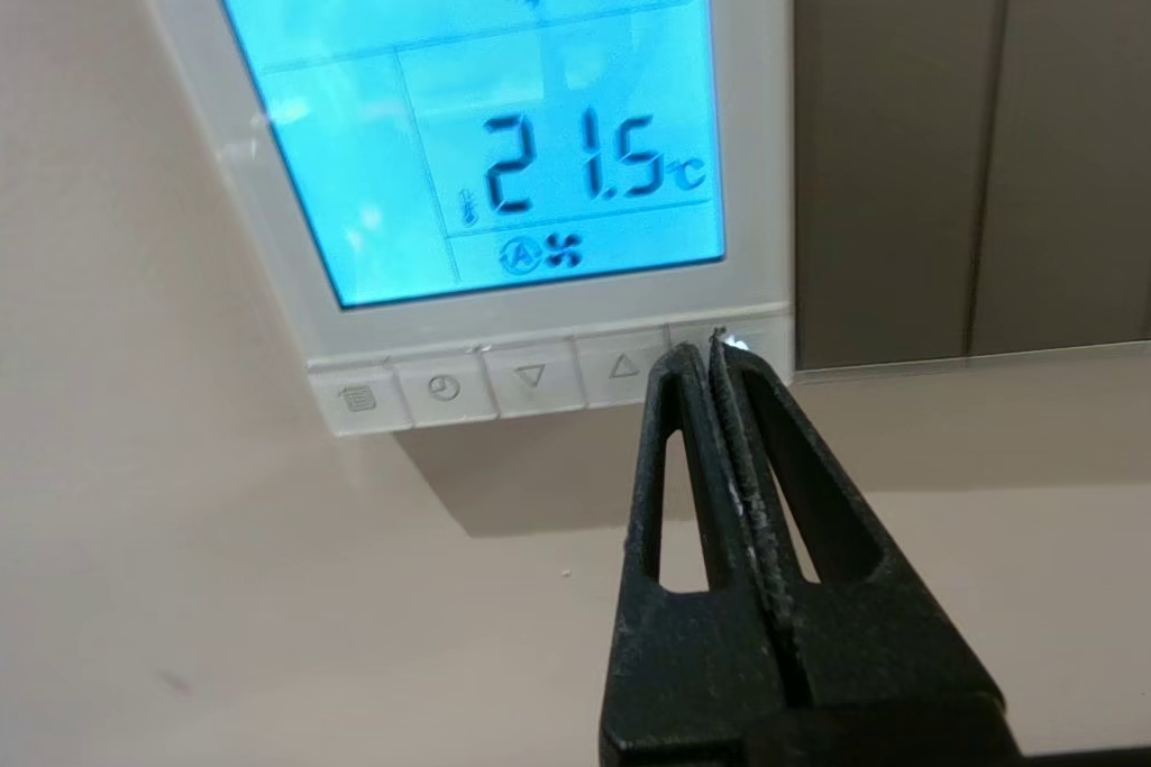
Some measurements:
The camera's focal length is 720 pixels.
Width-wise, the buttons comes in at 1.6 cm.
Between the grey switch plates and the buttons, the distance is 8.9 cm.
